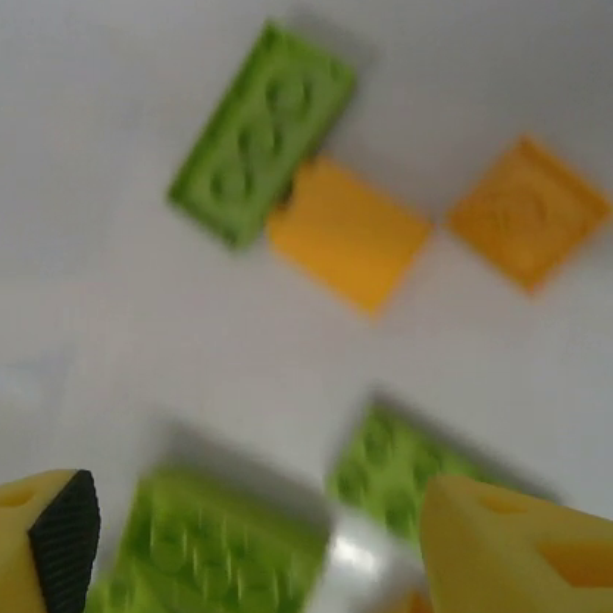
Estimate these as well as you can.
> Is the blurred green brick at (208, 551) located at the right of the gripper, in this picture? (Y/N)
N
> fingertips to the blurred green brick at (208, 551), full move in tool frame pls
left 1.5 cm, then down 8.2 cm, then forward 5.6 cm
